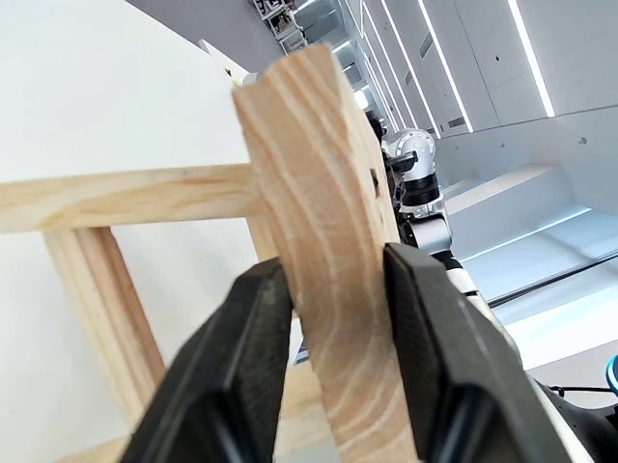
Give me the range from the camera to the spot at pixel (301, 82). Round it.
approximately 8 cm
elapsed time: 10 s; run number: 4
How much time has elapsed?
10 seconds have elapsed.
What's the 3D distance the crossbar at pixel (126, 199) to the spot at pixel (144, 341)? Round it.
approximately 6 cm
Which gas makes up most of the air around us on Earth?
Nitrogen makes up most of the air.
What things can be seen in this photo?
There are pieces of pale wood, black gripper fingers, a white surface, a robot arm and ceiling lights.
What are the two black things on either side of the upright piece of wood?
They are the fingers of a gripper.
Please tell me the depth of the crossbar at pixel (126, 199) as seen from the camera. Round it.
approximately 11 cm
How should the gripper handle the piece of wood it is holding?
Hold it firmly and move it slowly so it doesn't slip or knock against the other wood.
